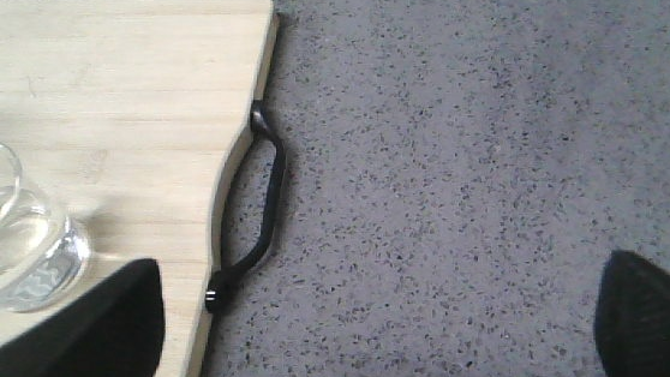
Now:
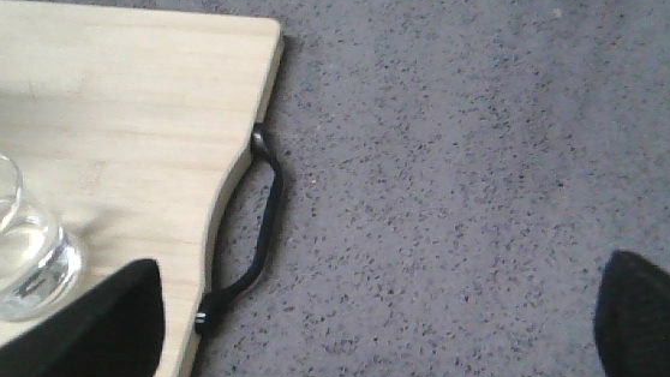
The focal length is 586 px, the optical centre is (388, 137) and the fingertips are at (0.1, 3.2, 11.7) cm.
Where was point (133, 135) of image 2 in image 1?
[133, 121]
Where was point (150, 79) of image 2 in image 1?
[146, 66]
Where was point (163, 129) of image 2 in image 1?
[163, 113]
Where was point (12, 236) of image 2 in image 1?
[17, 227]
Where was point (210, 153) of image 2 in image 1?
[210, 133]
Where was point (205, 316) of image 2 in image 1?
[215, 294]
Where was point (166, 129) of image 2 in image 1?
[165, 113]
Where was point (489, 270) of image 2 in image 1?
[497, 229]
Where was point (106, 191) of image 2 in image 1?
[109, 178]
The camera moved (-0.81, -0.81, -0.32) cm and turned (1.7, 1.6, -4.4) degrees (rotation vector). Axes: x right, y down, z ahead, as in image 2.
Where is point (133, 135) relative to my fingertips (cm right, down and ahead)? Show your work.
In image 1: (133, 121)
Lens distortion: small
Corrected for the turn = (133, 121) rotated by (-1.7, -1.6, 4.4) degrees = (115, 118)
Shift in x = 115 - 133 = -18 px
Pixels from centre = 115 - 388 = -273 px
Depth = (focal length * move right - pixels from centre * move ahead) / shift = (586 * (-0.81) - (-273) * (-0.32)) / (-18) = (-474.66 - 87.36) / (-18) = -562.02 / (-18) = 31.2 cm
Right of the camera ≈ -13.4 cm
Down from the camera ≈ -0.1 cm
Offset = (right, down, depth) - fingertips = (-13.4, -0.1, 31.2) - (0.1, 3.2, 11.7) = (-13.5, -3.3, 19.5) cm
Would closing now pinch that exact spot? no
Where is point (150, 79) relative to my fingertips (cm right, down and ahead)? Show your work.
In image 1: (146, 66)
Lens distortion: small
Corrected for the turn = (146, 66) rotated by (-1.7, -1.6, 4.4) degrees = (133, 64)
Shift in x = 133 - 150 = -17 px
Pixels from centre = 133 - 388 = -255 px
Depth = (focal length * move right - pixels from centre * move ahead) / shift = (586 * (-0.81) - (-255) * (-0.32)) / (-17) = (-474.66 - 81.6) / (-17) = -556.26 / (-17) = 32.7 cm
Right of the camera = (x - centre x) * depth / focal length = (150 - 388) * 32.7 / 586 = -13.3 cm
Down from the camera = (y - centre y) * depth / focal length = (79 - 137) * 32.7 / 586 = -3.2 cm
Offset = (right, down, depth) - fingertips = (-13.3, -3.2, 32.7) - (0.1, 3.2, 11.7) = (-13.4, -6.4, 21.0) cm
Would closing now pinch that exact spot? no
